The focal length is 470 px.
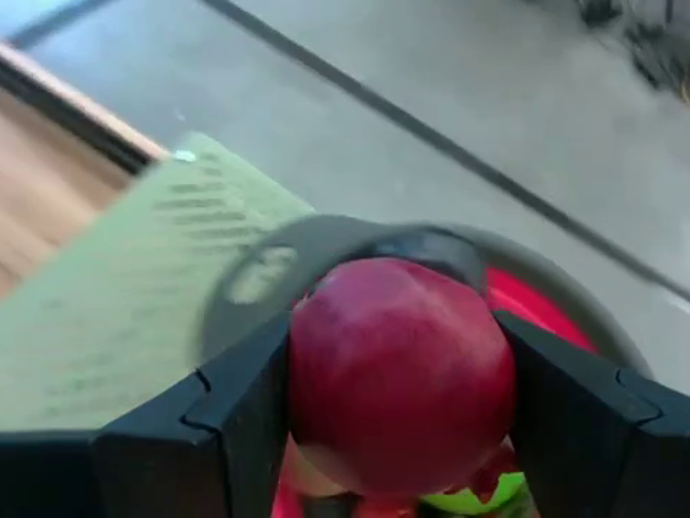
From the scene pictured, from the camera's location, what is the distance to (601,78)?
2.155 meters

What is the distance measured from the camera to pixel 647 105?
6.988ft

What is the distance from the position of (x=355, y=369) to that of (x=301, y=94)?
5.725ft

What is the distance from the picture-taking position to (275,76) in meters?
1.715

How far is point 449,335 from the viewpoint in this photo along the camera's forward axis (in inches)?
3.18

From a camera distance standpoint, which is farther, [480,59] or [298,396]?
[480,59]

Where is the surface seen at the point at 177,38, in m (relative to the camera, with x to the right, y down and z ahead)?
(-0.602, -0.794, 1.693)

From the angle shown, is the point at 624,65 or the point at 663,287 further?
the point at 624,65

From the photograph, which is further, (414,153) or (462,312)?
(414,153)

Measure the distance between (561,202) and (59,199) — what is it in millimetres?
1714

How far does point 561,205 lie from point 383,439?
186.2 cm

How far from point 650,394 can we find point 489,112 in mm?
1996

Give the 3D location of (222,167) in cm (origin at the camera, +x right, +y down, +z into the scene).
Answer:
(-8.1, -6.1, 31.5)

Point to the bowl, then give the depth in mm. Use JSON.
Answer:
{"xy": [555, 310], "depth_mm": 242}

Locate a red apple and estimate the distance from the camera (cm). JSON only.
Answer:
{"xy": [397, 376], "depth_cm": 7.9}

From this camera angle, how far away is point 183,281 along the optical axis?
10.81 inches

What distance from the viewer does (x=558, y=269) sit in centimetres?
23.4

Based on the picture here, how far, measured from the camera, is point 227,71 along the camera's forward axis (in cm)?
167.9

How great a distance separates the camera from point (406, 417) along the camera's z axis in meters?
0.079
